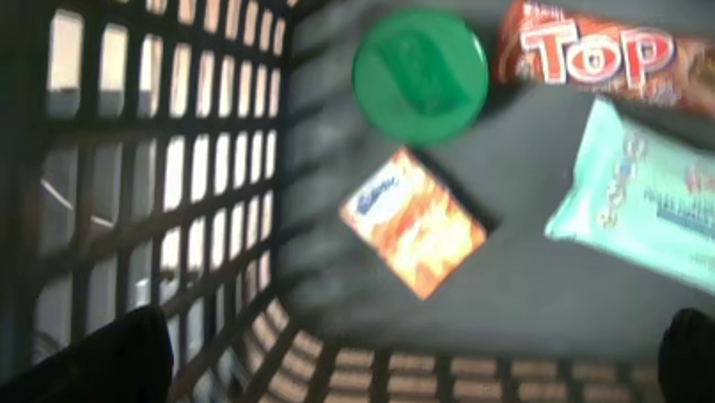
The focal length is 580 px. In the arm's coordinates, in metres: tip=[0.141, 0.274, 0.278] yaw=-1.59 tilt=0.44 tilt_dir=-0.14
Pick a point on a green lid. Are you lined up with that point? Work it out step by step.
Green lid: at (421, 61)
Spot straight below the gripper: (386, 187)
Offset right in the picture ≈ 0.015 m
Offset up in the picture ≈ 0.065 m
Picture right, in the arm's axes = (cos(yaw), sin(yaw)) = (cos(-1.59), sin(-1.59)) = (-0.019, -1.000)
Picture up, in the arm's axes = (-sin(yaw), cos(yaw)) = (1.000, -0.019)
Move = offset right × picture right + offset up × picture up = 0.015 × (-0.019, -1.000) + 0.065 × (1.000, -0.019) = (0.065, -0.016) m
New position = tip + move = (0.141, 0.274) + (0.065, -0.016) = (0.206, 0.258) m
Length of the move = √(0.065² + (-0.016)²) = 0.067 m
Lined up (within 0.02 m)? 0.067 ≥ 0.02, so no
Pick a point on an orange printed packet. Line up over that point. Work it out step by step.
Orange printed packet: at (405, 215)
Spot straight below the gripper: (386, 187)
Offset right in the picture ≈ 0.011 m
Offset up in the picture ≈ -0.016 m
Picture right, in the arm's axes = (cos(yaw), sin(yaw)) = (cos(-1.59), sin(-1.59)) = (-0.019, -1.000)
Picture up, in the arm's axes = (-sin(yaw), cos(yaw)) = (1.000, -0.019)
Move = offset right × picture right + offset up × picture up = 0.011 × (-0.019, -1.000) + (-0.016) × (1.000, -0.019) = (-0.016, -0.011) m
New position = tip + move = (0.141, 0.274) + (-0.016, -0.011) = (0.125, 0.263) m
Length of the move = √((-0.016)² + (-0.011)²) = 0.019 m
Lined up before moving (within 0.02 m)? 0.019 < 0.02, so yes
